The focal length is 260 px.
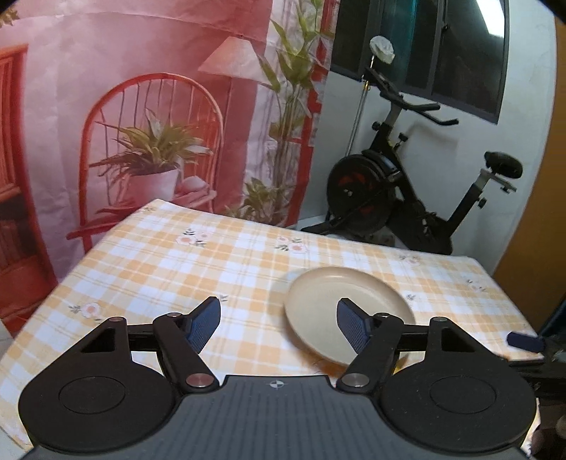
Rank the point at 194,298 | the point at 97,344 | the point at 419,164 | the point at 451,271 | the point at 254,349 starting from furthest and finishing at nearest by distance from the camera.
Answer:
the point at 419,164 → the point at 451,271 → the point at 194,298 → the point at 254,349 → the point at 97,344

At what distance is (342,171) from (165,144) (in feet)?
3.778

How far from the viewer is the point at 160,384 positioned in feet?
0.179

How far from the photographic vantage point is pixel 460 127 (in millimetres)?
1118

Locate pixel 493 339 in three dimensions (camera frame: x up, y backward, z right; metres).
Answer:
(-0.182, -0.334, 0.394)

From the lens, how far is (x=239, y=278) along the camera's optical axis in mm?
409

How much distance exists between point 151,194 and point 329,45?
2.887 feet

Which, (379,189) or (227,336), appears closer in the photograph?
(227,336)

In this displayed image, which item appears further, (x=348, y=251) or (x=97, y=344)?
(x=348, y=251)

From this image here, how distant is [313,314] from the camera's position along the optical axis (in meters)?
0.356

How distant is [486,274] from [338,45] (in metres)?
1.734

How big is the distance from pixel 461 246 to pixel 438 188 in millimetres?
365

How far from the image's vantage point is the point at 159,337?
0.080 m

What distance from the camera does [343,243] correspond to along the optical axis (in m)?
0.562

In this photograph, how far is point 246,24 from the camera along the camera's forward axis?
0.553m

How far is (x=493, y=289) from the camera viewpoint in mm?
479

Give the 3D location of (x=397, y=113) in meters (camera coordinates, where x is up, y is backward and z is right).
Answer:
(0.665, -1.168, 0.632)
